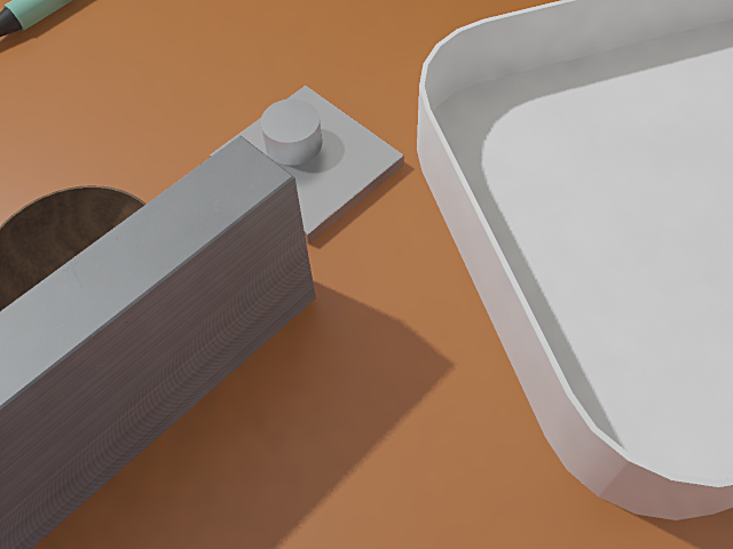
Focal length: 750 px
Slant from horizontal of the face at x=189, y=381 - 90 degrees
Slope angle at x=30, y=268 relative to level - 53 degrees
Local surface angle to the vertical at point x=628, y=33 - 0 degrees
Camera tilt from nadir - 32 degrees
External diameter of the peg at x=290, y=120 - 1.2 inches
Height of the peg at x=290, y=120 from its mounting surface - 0.7 inches
